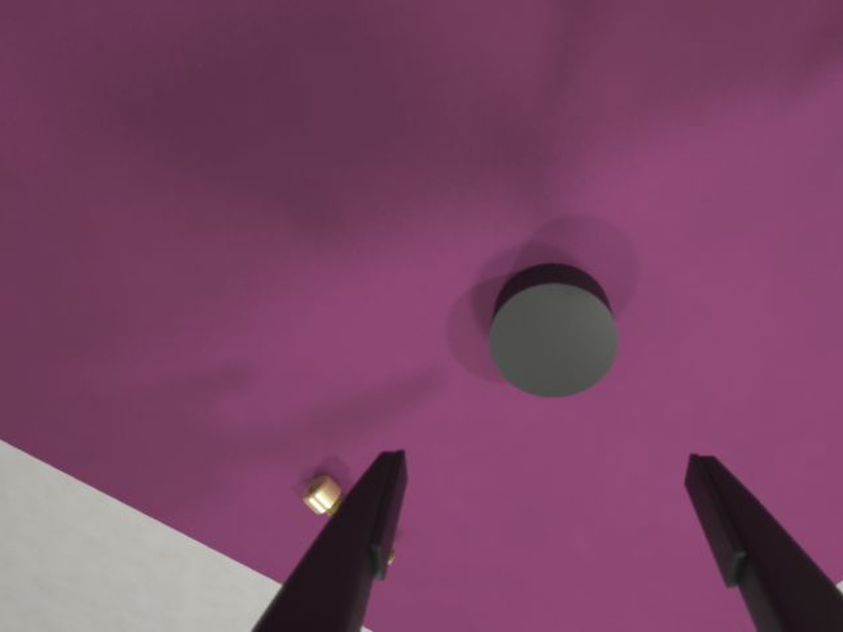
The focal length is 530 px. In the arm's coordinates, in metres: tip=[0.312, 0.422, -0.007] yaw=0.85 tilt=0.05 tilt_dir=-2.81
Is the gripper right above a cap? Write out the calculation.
Cap: at (552, 331)
Spot straight below the gripper: (542, 336)
Offset right in the image ≈ 0.004 m
Offset up in the image ≈ 0.002 m
Image right, in the arm's axes = (cos(yaw), sin(yaw)) = (cos(0.85), sin(0.85)) = (0.660, 0.751)
Image up, in the arm's axes = (-sin(yaw), cos(yaw)) = (-0.751, 0.660)
Move = offset right × image right + offset up × image up = 0.004 × (0.660, 0.751) + 0.002 × (-0.751, 0.660) = (0.001, 0.004) m
New position = tip + move = (0.312, 0.422) + (0.001, 0.004) = (0.313, 0.426) m
Length of the move = √(0.001² + 0.004²) = 0.004 m
Lined up (within 0.02 m)? 0.004 < 0.02, so yes
